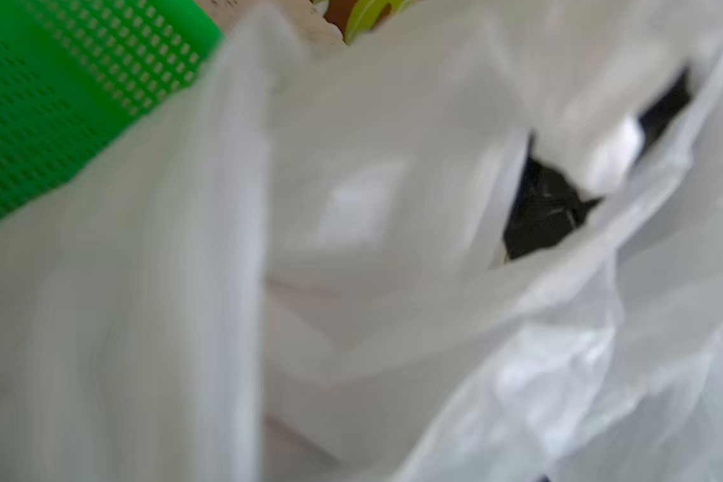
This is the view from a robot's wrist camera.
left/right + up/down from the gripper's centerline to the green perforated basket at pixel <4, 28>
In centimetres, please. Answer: Left: 27.5cm, up: 6.5cm.
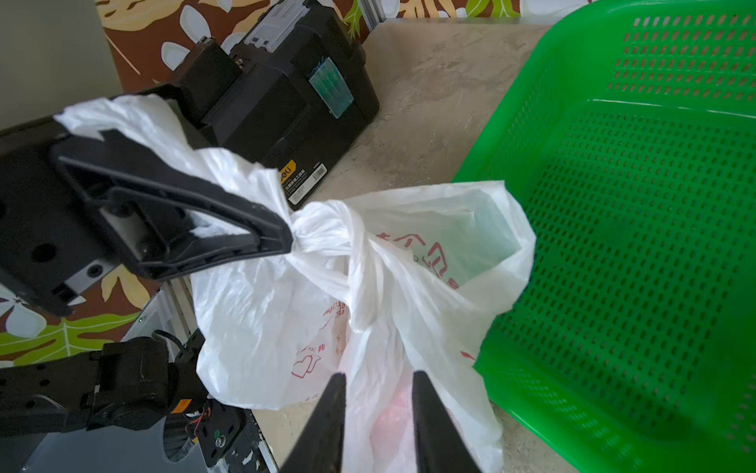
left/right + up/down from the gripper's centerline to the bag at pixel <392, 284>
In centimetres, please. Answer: Right: 0.6cm, up: 2.3cm.
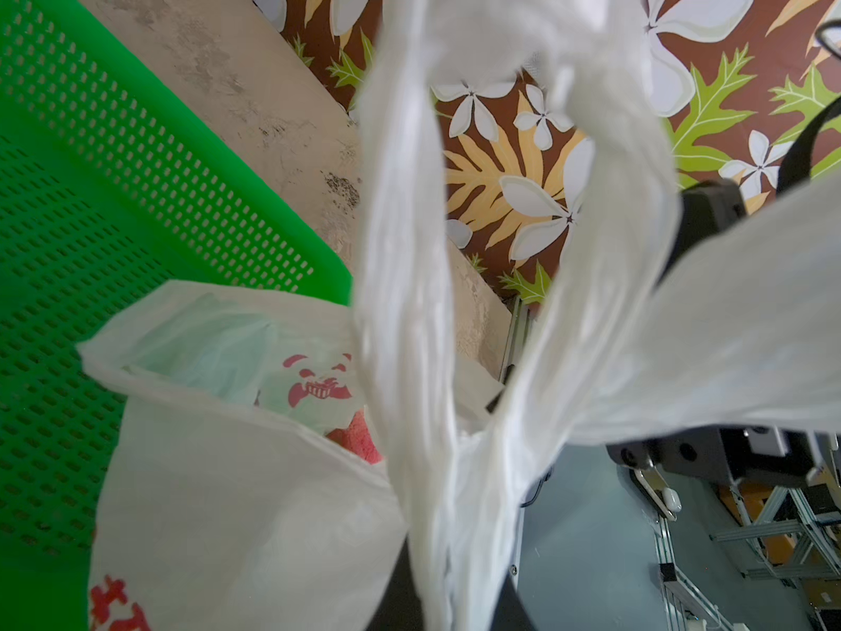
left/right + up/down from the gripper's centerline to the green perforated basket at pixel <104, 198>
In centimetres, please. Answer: Left: 27.9cm, up: 3.5cm.
